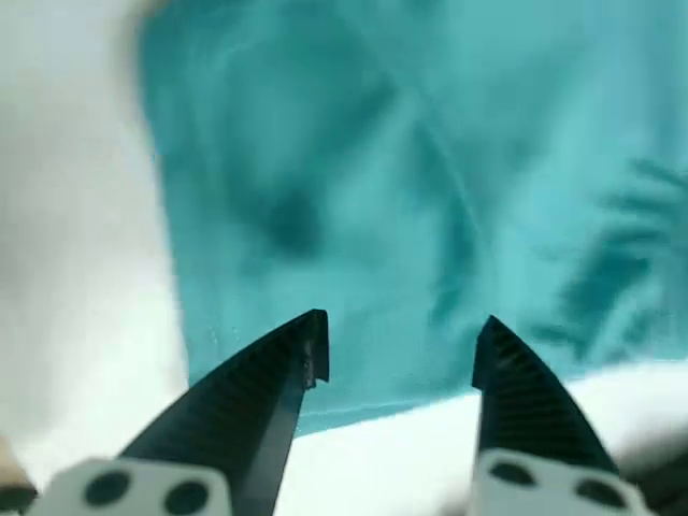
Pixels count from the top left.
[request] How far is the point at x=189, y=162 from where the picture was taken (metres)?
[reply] Estimated at 0.136 metres.
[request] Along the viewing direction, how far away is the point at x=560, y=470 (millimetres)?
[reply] The camera is 75 millimetres from the point at x=560, y=470.
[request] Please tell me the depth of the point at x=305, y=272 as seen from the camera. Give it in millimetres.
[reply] 152 millimetres or so.
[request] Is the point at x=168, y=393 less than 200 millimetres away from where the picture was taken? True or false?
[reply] true
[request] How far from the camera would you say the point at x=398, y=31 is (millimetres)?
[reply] It's 134 millimetres away.
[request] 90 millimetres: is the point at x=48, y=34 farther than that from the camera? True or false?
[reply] true
